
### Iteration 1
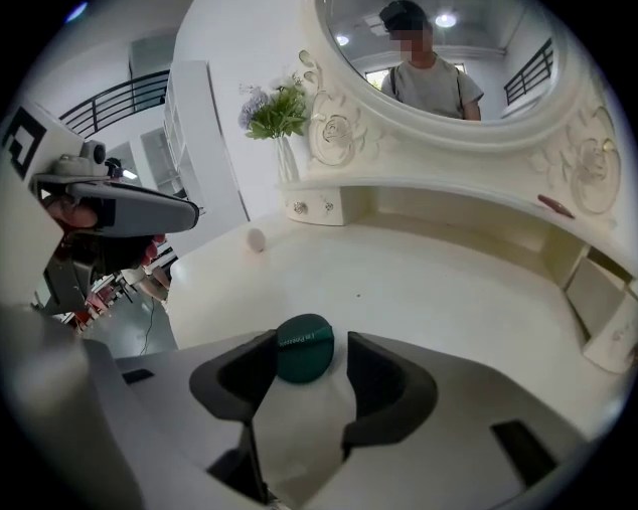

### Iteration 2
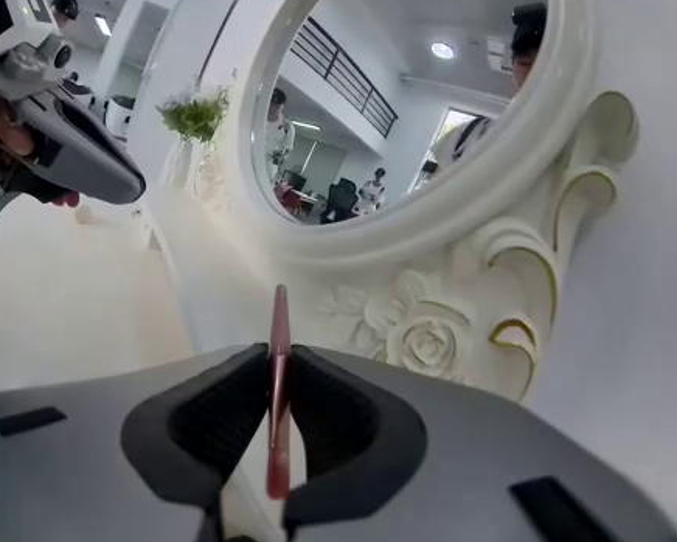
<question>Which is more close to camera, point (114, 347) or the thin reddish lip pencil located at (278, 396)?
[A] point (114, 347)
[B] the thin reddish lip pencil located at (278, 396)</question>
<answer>[B] the thin reddish lip pencil located at (278, 396)</answer>
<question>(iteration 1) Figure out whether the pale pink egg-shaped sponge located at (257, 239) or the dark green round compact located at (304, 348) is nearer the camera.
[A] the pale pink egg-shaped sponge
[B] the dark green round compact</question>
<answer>[B] the dark green round compact</answer>
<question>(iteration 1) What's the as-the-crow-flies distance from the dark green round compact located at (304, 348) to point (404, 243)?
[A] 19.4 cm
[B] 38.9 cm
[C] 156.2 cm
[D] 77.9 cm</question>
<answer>[A] 19.4 cm</answer>
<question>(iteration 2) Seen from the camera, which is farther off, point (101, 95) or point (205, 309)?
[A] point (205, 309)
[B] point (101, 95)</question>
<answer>[B] point (101, 95)</answer>
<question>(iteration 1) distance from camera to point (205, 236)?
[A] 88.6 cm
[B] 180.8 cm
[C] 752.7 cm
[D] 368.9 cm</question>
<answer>[A] 88.6 cm</answer>
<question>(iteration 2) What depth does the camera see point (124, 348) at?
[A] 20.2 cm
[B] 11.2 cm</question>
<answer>[A] 20.2 cm</answer>
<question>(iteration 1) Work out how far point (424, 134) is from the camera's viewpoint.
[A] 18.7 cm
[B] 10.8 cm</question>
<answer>[A] 18.7 cm</answer>
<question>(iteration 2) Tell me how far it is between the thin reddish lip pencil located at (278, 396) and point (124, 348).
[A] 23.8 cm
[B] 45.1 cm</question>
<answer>[A] 23.8 cm</answer>
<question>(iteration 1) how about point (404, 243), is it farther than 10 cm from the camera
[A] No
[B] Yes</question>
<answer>[B] Yes</answer>
